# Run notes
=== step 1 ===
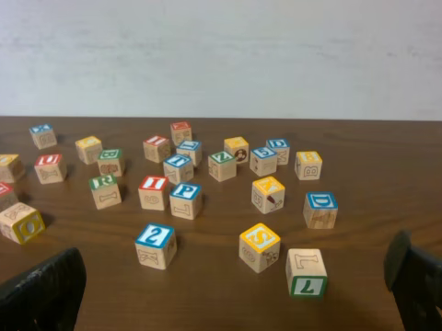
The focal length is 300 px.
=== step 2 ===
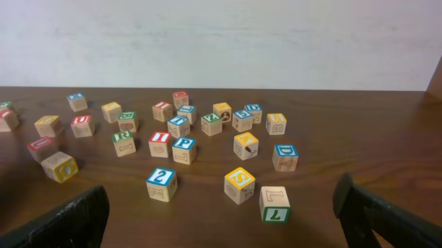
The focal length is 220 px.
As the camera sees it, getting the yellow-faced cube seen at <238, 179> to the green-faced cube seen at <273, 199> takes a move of 0.04 m right, 0.02 m down and 0.02 m back.
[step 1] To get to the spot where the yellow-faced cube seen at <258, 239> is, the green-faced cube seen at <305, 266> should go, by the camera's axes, 0.04 m left, 0.02 m up and 0.02 m forward.
